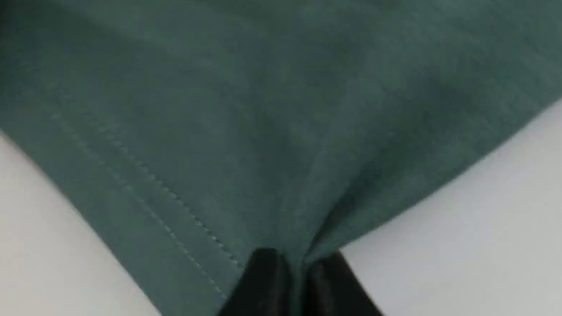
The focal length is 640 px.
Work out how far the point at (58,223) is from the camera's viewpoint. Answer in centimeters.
Estimated at 16.5 cm.

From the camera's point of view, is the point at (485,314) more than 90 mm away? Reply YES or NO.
YES

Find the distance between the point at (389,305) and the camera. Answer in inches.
Roughly 5.6 in.

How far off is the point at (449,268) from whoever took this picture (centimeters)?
Approximately 13.3 cm.

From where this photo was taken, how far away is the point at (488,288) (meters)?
Roughly 0.133 m.

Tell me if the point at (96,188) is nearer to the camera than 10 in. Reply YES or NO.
YES

